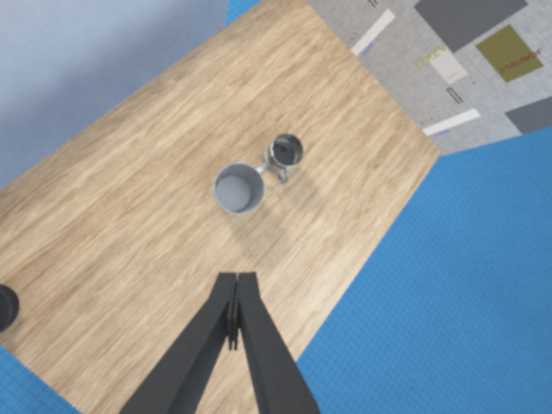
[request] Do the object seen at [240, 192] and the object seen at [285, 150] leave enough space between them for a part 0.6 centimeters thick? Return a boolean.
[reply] True
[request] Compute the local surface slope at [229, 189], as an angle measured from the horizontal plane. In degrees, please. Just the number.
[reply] 0
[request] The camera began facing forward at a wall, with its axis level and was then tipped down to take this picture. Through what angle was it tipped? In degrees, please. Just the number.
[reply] 71
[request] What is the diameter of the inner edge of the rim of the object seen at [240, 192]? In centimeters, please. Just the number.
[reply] 9.5
